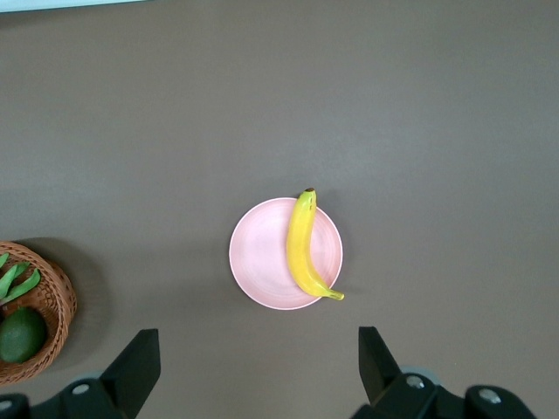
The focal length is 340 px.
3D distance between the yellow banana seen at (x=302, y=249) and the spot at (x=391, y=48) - 38.5 centimetres
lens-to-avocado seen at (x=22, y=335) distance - 55.5 centimetres
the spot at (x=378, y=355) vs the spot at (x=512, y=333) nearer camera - The spot at (x=378, y=355)
